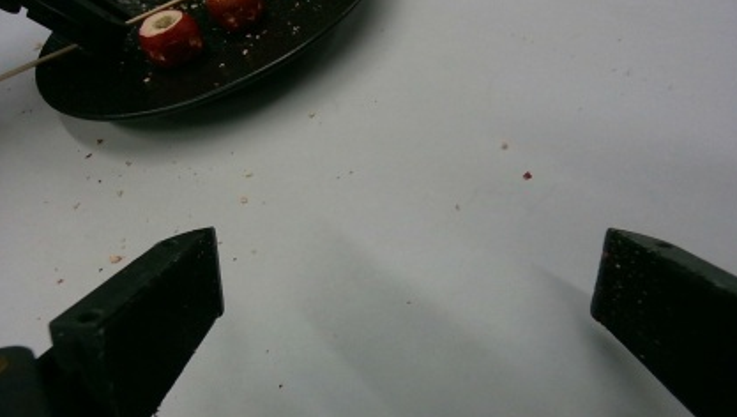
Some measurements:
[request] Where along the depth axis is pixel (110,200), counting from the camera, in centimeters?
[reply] 17.3
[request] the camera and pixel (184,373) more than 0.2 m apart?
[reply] No.
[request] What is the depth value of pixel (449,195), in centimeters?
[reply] 13.4
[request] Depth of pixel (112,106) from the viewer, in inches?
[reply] 7.0
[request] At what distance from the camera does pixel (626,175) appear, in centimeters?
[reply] 12.3
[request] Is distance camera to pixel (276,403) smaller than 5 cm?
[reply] No.
